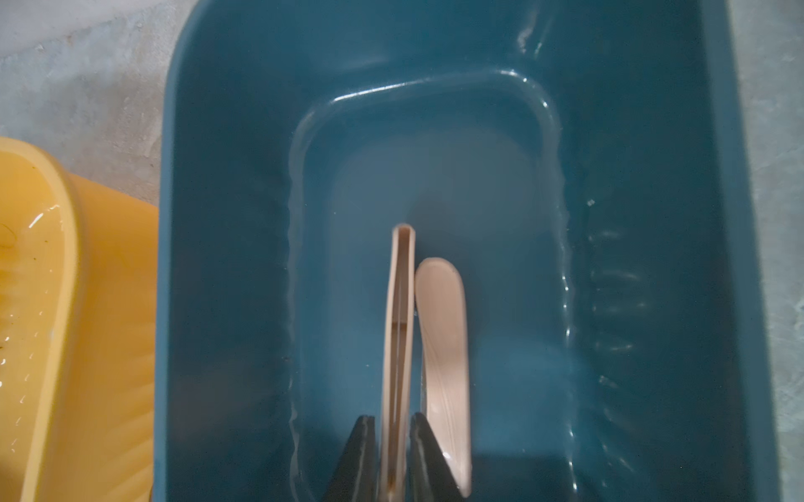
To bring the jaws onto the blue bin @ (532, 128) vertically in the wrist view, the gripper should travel three inches up.
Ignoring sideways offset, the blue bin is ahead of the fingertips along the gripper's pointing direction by three inches.
